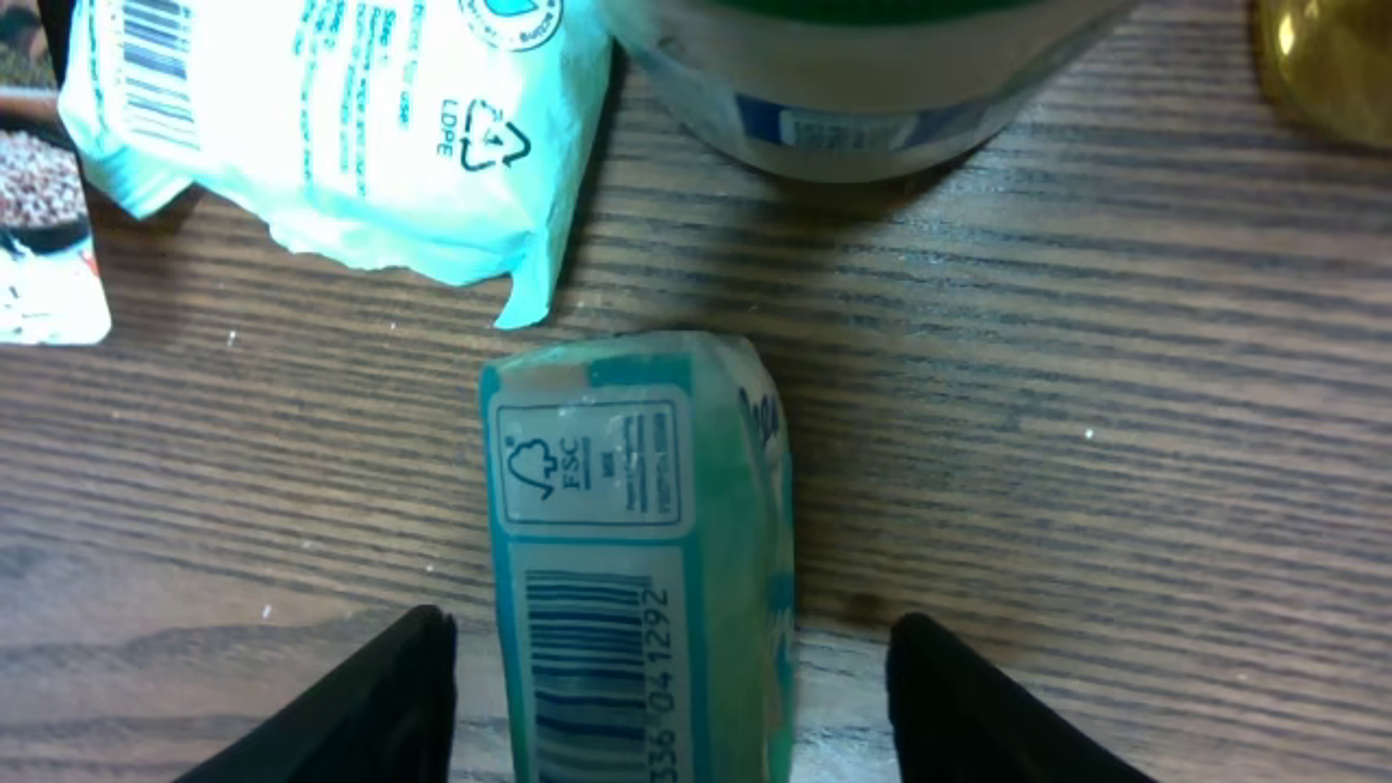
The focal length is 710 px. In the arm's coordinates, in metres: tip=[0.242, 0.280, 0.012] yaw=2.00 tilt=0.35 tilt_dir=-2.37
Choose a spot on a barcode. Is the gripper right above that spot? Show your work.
Barcode: at (581, 605)
Where the gripper would land: (688, 647)
Error right in the image ≈ -0.005 m
Error up in the image ≈ 0.018 m
Image right, in the arm's axes = (cos(yaw), sin(yaw)) = (cos(2.00), sin(2.00)) = (-0.416, 0.909)
Image up, in the arm's axes = (-sin(yaw), cos(yaw)) = (-0.909, -0.416)
Move = error right · image right + error up · image up = -0.005 · (-0.416, 0.909) + 0.018 · (-0.909, -0.416) = (-0.014, -0.012) m
Goal = tip + move = (0.242, 0.280) + (-0.014, -0.012) = (0.228, 0.268) m
Distance to move = √((-0.014)² + (-0.012)²) = 0.018 m
Lined up (within 0.02 m)? 0.018 < 0.02, so yes
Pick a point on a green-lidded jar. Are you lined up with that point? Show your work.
Green-lidded jar: at (842, 90)
Where the gripper would land: (688, 647)
Error right in the image ≈ 0.017 m
Error up in the image ≈ 0.063 m
Image right, in the arm's axes = (cos(yaw), sin(yaw)) = (cos(2.00), sin(2.00)) = (-0.416, 0.909)
Image up, in the arm's axes = (-sin(yaw), cos(yaw)) = (-0.909, -0.416)
Move = error right · image right + error up · image up = 0.017 · (-0.416, 0.909) + 0.063 · (-0.909, -0.416) = (-0.064, -0.011) m
Goal = tip + move = (0.242, 0.280) + (-0.064, -0.011) = (0.178, 0.269) m
Distance to move = √((-0.064)² + (-0.011)²) = 0.065 m
Lined up (within 0.02 m)? 0.065 ≥ 0.02, so no
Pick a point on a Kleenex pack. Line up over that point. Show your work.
Kleenex pack: at (379, 118)
Where the gripper would land: (688, 647)
Error right in the image ≈ -0.040 m
Error up in the image ≈ 0.070 m
Image right, in the arm's axes = (cos(yaw), sin(yaw)) = (cos(2.00), sin(2.00)) = (-0.416, 0.909)
Image up, in the arm's axes = (-sin(yaw), cos(yaw)) = (-0.909, -0.416)
Move = error right · image right + error up · image up = -0.040 · (-0.416, 0.909) + 0.070 · (-0.909, -0.416) = (-0.047, -0.065) m
Goal = tip + move = (0.242, 0.280) + (-0.047, -0.065) = (0.195, 0.215) m
Distance to move = √((-0.047)² + (-0.065)²) = 0.080 m
Already lined up (within 0.02 m)? 0.080 ≥ 0.02, so no
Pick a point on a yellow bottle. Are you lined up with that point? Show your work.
Yellow bottle: at (1356, 64)
Where the gripper would land: (688, 647)
Error right in the image ≈ 0.088 m
Error up in the image ≈ 0.079 m
Image right, in the arm's axes = (cos(yaw), sin(yaw)) = (cos(2.00), sin(2.00)) = (-0.416, 0.909)
Image up, in the arm's axes = (-sin(yaw), cos(yaw)) = (-0.909, -0.416)
Move = error right · image right + error up · image up = 0.088 · (-0.416, 0.909) + 0.079 · (-0.909, -0.416) = (-0.108, 0.047) m
Goal = tip + move = (0.242, 0.280) + (-0.108, 0.047) = (0.134, 0.327) m
Distance to move = √((-0.108)² + 0.047²) = 0.118 m
Lined up (within 0.02 m)? 0.118 ≥ 0.02, so no
